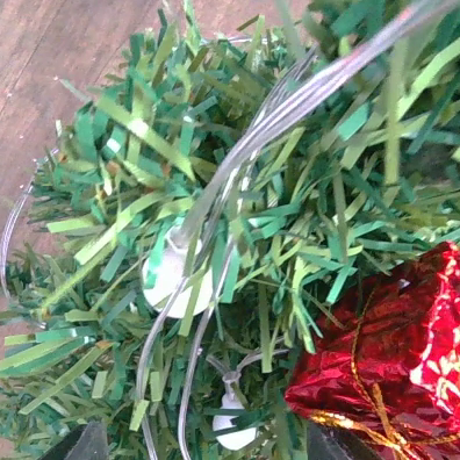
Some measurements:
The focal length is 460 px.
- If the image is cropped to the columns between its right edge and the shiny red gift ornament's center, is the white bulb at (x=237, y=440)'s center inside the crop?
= no
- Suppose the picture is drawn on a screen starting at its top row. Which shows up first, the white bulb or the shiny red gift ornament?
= the shiny red gift ornament
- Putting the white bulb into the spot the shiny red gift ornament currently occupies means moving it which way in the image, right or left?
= right
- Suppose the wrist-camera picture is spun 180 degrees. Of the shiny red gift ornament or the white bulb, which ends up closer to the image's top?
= the white bulb
